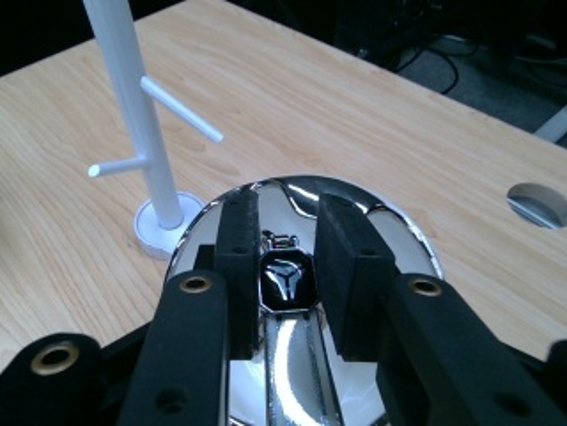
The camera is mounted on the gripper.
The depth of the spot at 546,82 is 164 centimetres.
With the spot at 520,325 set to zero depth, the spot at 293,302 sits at -17 centimetres.
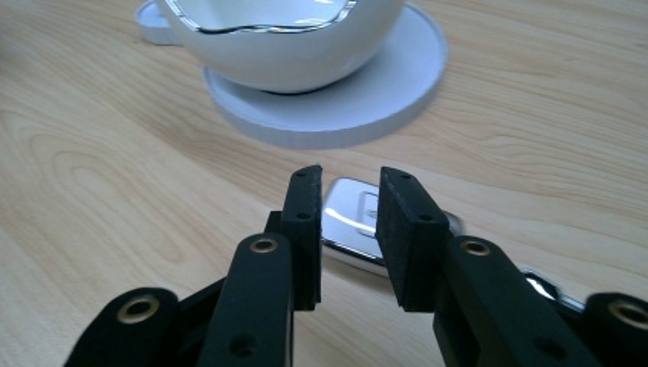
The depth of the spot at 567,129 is 19 centimetres.
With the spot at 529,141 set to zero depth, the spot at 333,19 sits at -4 centimetres.
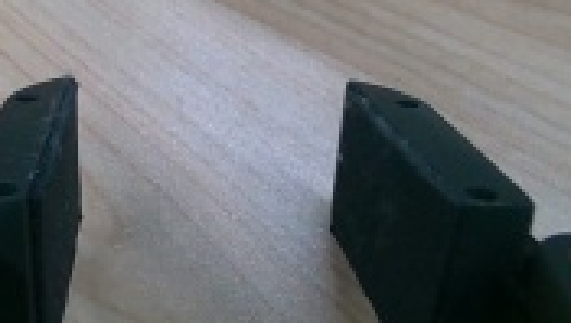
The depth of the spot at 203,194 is 12 centimetres.
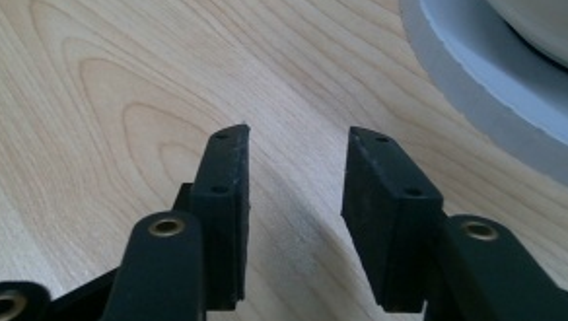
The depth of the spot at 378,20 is 16 centimetres.
